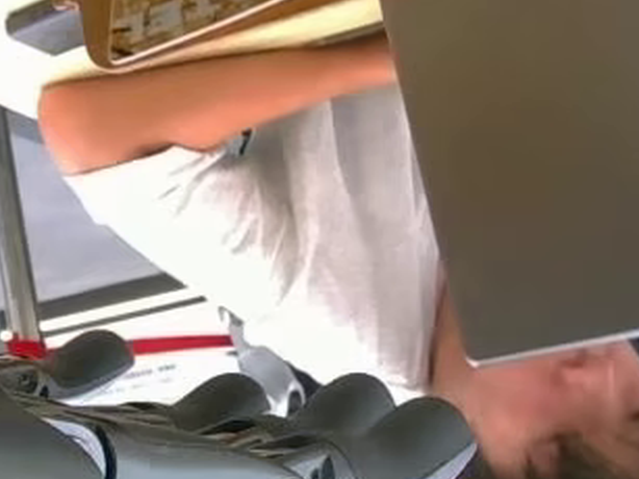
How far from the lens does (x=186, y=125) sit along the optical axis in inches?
23.45

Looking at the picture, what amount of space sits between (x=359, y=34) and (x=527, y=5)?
297mm

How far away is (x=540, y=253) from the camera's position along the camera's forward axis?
304mm

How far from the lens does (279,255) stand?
661mm

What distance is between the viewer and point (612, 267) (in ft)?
0.97

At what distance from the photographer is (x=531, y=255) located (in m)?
0.30

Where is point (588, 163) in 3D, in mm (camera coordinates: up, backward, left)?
(26, -310, -89)

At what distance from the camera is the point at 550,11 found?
0.33m

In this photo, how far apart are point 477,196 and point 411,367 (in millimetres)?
387

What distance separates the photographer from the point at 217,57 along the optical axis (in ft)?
1.98

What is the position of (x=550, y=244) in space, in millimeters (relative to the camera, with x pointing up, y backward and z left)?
(-1, -305, -75)

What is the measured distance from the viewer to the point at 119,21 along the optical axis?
0.20 meters

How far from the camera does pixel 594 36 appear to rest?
0.33 metres

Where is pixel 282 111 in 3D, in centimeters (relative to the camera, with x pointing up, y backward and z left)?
(8.9, -61.8, 2.7)
